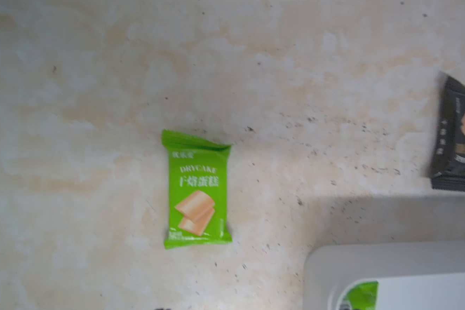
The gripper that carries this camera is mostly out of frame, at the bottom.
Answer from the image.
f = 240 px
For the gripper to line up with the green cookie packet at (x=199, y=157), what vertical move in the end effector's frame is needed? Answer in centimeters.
In the gripper frame, the vertical correction needed to align with the green cookie packet at (x=199, y=157) is 1.9 cm up.
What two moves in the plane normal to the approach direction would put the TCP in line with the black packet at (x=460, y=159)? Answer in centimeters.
To center the black packet at (x=460, y=159) on the tool axis, the gripper moves 18.1 cm right and 1.0 cm up.
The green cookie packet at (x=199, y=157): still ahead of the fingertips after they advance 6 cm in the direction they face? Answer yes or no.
yes
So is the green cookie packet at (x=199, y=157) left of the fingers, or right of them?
The green cookie packet at (x=199, y=157) is positioned to the gripper's left.
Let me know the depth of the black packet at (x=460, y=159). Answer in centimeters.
The black packet at (x=460, y=159) has a depth from the camera of 19.8 cm.
